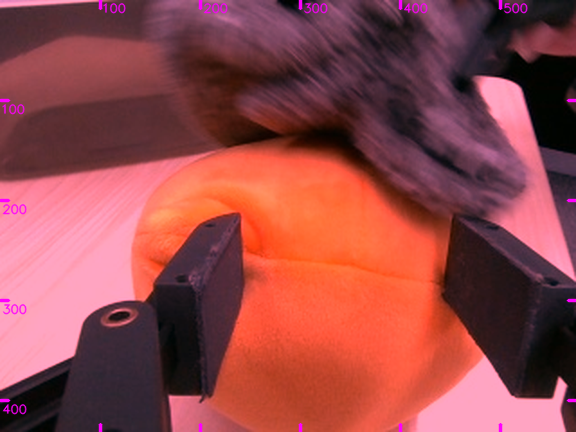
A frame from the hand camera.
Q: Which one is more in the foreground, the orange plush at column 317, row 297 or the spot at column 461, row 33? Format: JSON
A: {"answer": "orange plush at column 317, row 297"}
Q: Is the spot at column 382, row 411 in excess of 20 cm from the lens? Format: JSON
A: {"answer": false}
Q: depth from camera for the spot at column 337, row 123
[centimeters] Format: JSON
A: {"answer_cm": 10.3}
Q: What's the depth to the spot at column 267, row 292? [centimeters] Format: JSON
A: {"answer_cm": 8.8}
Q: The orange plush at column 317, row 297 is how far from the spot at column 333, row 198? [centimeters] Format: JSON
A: {"answer_cm": 2.3}
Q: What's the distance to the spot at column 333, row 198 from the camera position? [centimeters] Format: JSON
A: {"answer_cm": 9.2}
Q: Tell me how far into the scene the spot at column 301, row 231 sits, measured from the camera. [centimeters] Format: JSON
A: {"answer_cm": 9.0}
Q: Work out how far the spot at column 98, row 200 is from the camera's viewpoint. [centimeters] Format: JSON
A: {"answer_cm": 28.3}
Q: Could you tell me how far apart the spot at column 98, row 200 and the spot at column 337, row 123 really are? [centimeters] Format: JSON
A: {"answer_cm": 23.3}
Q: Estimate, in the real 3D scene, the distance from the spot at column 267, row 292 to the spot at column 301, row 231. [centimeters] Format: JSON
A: {"answer_cm": 1.6}
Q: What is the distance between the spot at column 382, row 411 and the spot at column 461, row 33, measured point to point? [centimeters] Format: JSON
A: {"answer_cm": 10.2}
